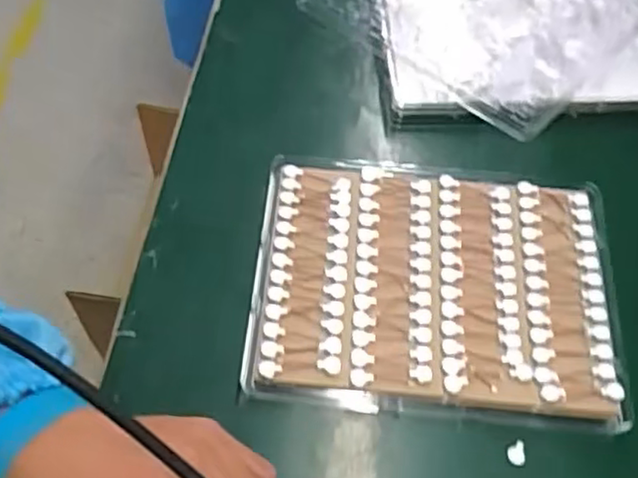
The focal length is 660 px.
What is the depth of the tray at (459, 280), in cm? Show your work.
Edge pixels: (252, 288), (616, 317)
Actual span ≈ 22.0 cm
Span in the image = sqrt((616 - 252)^2 + (317 - 288)^2) = 365 px
Distance = focal length * actual span / span in the image = 660 * 22.0 / 365 = 39.8 cm
